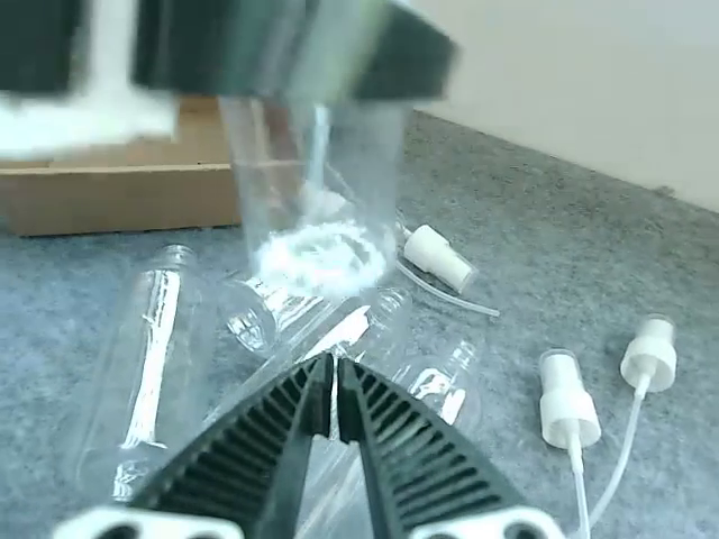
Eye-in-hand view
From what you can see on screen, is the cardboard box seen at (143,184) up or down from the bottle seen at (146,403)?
up
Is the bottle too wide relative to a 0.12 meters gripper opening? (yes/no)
no
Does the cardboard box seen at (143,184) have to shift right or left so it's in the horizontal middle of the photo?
right
